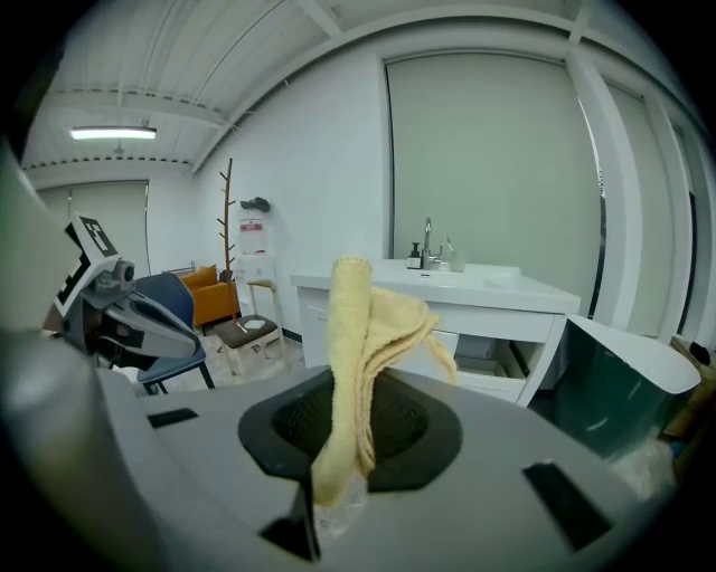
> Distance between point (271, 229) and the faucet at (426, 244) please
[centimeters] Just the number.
138.2
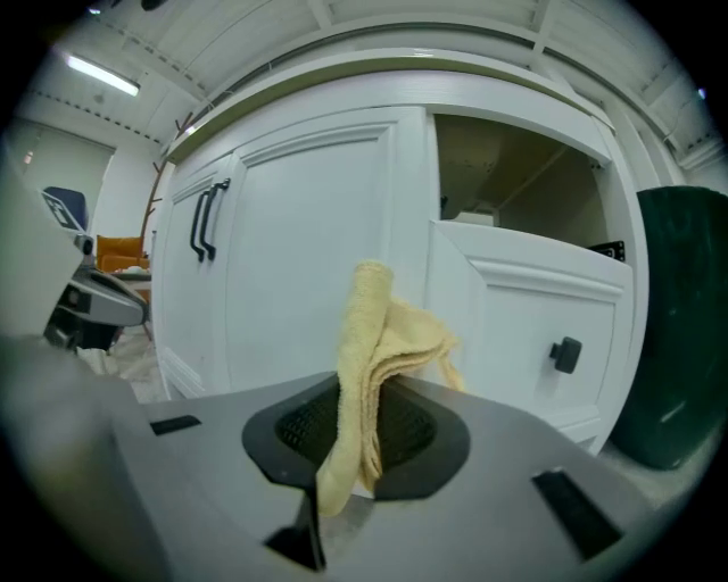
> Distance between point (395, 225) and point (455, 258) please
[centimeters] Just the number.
5.8
